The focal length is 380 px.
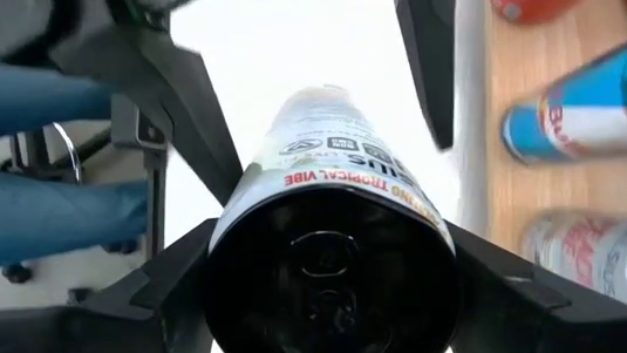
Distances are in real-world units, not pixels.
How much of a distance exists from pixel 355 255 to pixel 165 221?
11.86 inches

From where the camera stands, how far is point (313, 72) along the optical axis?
1.111 feet

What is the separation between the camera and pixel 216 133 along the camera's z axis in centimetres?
12.3

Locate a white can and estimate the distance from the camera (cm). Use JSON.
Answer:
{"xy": [333, 169], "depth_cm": 8.4}

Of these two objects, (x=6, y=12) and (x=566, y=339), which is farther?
(x=6, y=12)

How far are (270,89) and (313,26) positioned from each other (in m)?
0.068

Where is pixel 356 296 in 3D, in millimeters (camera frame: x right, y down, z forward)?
(10, 27, 87)

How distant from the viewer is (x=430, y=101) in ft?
0.405

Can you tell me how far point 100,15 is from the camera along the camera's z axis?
0.098 m

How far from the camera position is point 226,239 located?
8.0 cm

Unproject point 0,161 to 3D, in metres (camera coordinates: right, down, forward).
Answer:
(-1.029, -0.051, 1.168)

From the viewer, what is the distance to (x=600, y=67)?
0.566 feet

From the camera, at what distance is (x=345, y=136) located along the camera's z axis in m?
0.105

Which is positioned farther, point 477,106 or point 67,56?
point 477,106

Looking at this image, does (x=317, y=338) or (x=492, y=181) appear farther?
(x=492, y=181)

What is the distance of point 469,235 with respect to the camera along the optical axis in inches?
4.18

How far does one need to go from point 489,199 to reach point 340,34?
18.4 centimetres

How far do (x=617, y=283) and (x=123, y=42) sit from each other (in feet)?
0.739
